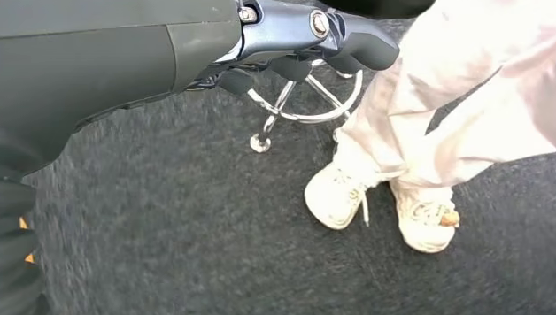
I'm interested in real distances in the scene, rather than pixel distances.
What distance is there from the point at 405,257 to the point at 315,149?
1.164ft

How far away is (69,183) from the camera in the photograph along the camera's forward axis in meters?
0.825

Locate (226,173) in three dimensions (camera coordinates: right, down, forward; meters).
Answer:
(-0.122, 0.040, 0.915)

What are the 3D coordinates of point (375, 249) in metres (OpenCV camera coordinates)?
(0.239, 0.227, 0.916)

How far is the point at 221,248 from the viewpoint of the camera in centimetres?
83.7

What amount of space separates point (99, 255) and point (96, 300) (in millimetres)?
88

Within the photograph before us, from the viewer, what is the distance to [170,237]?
823 mm

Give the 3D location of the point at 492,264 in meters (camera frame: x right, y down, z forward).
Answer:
(0.570, 0.283, 0.973)

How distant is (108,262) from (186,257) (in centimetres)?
15.3

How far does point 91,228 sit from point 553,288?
1169 mm

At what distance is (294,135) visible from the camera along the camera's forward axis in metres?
1.002

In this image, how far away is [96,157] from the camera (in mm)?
862

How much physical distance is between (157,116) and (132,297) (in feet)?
1.379

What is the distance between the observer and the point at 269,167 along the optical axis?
0.946 metres

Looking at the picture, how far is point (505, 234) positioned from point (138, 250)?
3.110 feet

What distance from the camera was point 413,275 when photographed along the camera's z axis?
35.79 inches

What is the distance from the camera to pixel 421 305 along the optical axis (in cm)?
88.0

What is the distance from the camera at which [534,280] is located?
0.981m
